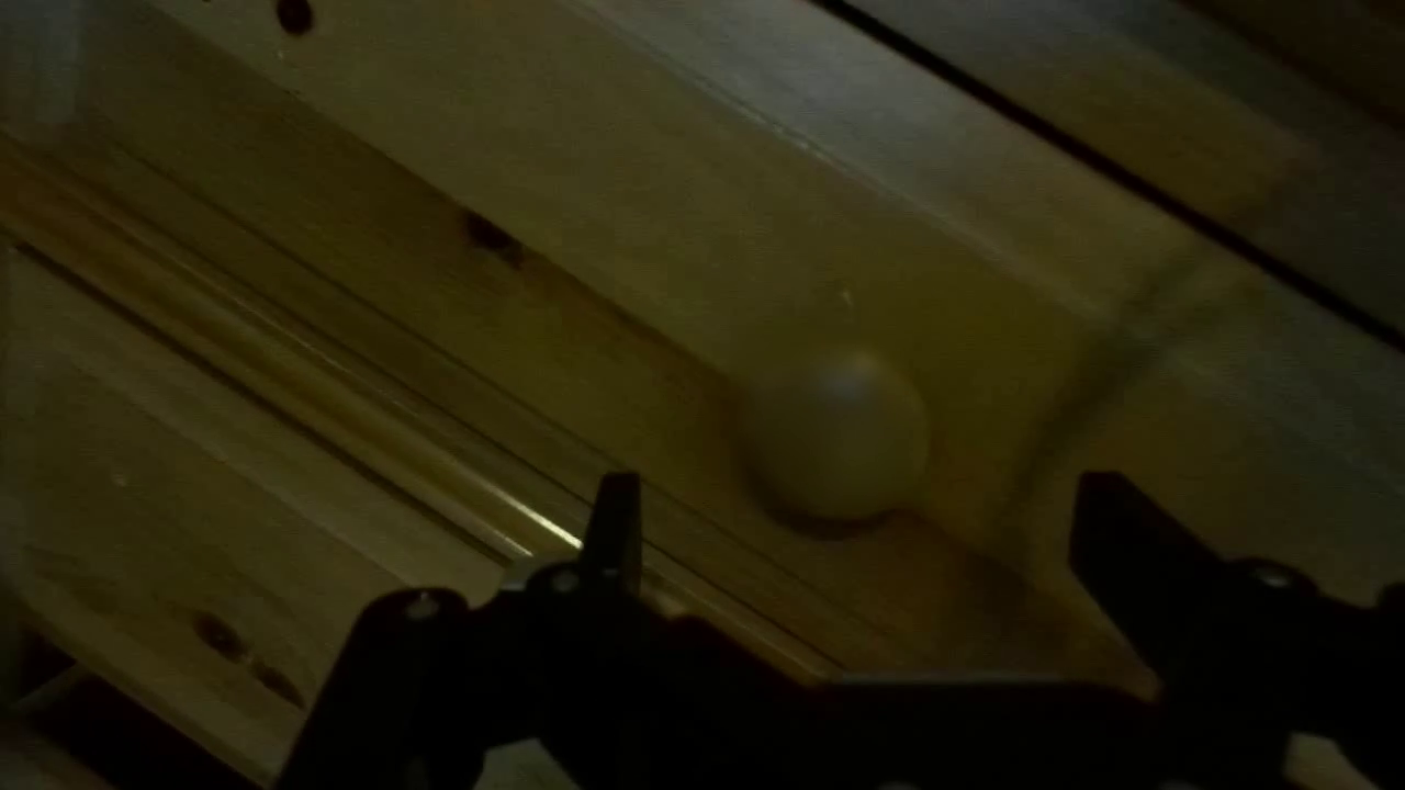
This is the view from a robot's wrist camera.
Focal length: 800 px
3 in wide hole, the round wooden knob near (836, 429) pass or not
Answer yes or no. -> Yes
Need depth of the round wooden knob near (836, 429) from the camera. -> Roughly 19.9 cm
